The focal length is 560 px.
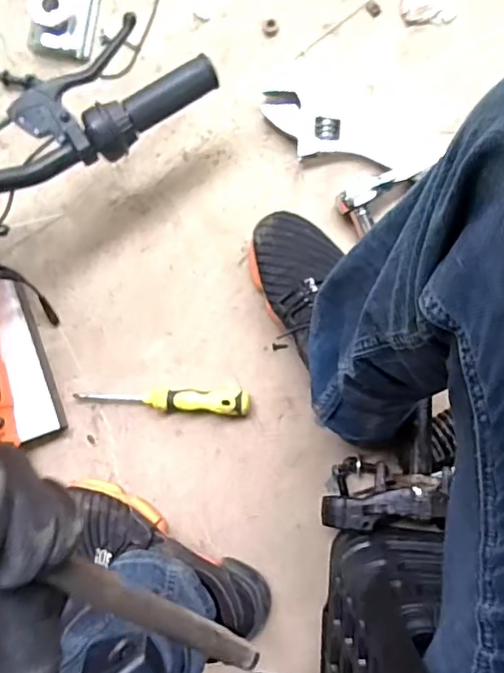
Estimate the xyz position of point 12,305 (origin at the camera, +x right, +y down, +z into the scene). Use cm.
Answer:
(-27.6, -3.6, 64.2)

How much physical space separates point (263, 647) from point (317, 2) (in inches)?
29.40

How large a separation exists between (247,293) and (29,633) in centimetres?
48.3

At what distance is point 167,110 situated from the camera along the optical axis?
567 mm

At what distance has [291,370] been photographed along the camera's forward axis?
2.121ft

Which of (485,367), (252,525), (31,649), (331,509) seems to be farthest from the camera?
(252,525)

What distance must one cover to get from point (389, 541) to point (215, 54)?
0.577 metres

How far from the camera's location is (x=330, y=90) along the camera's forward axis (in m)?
0.648

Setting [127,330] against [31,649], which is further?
[127,330]

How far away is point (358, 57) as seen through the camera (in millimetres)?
658

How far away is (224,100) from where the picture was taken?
2.166ft

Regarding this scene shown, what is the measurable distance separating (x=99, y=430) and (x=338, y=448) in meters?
0.280

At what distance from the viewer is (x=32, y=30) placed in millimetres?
669

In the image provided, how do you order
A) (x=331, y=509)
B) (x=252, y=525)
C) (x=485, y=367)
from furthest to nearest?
(x=252, y=525), (x=331, y=509), (x=485, y=367)

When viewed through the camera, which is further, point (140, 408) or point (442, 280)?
point (140, 408)

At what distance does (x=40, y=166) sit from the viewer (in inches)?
21.68

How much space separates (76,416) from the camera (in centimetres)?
65.5

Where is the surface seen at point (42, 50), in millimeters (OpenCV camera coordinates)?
(-250, -341, 673)

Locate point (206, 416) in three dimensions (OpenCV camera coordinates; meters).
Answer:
(-0.053, 0.093, 0.645)

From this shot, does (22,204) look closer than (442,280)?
No

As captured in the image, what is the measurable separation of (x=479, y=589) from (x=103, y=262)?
1.719 feet

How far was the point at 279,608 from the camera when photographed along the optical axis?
62.5cm

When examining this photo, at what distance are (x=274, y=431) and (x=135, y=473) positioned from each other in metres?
0.171
